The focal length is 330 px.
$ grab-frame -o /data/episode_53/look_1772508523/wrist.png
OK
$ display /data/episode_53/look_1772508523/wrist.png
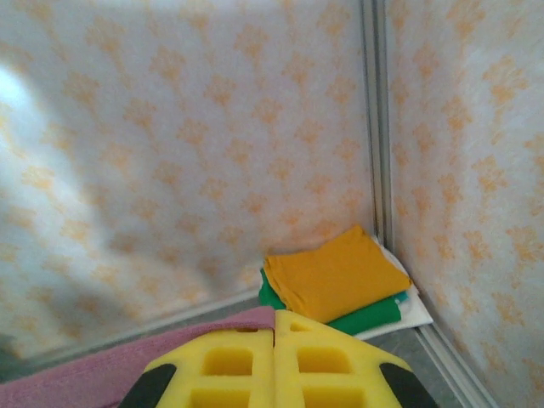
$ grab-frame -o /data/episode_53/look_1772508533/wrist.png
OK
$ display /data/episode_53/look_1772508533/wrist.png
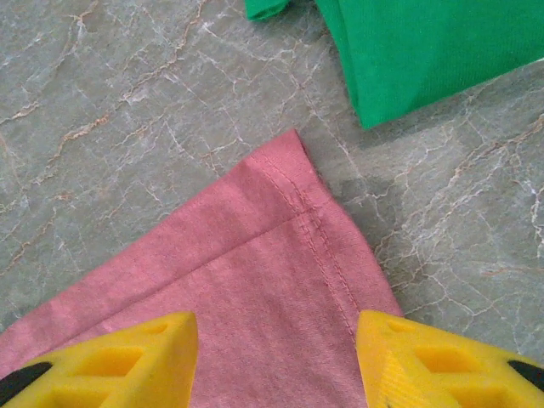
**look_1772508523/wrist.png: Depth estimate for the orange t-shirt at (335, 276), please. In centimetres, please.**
69.1 centimeters

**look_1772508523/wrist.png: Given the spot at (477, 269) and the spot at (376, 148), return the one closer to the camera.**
the spot at (477, 269)

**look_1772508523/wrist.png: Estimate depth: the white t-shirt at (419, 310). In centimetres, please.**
65.8 centimeters

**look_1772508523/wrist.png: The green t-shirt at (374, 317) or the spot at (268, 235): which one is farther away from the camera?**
the spot at (268, 235)

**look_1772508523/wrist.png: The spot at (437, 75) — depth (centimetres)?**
45.8 centimeters

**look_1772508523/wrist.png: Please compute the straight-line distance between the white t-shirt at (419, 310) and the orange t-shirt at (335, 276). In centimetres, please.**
17.4 centimeters

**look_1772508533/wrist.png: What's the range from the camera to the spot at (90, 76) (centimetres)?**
15.3 centimeters

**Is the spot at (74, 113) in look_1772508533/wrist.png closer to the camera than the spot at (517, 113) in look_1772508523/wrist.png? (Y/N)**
Y

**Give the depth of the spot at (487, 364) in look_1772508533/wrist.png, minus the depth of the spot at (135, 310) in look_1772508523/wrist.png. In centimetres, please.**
-72.2 centimeters

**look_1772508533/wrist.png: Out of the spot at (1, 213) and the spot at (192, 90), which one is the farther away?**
the spot at (1, 213)

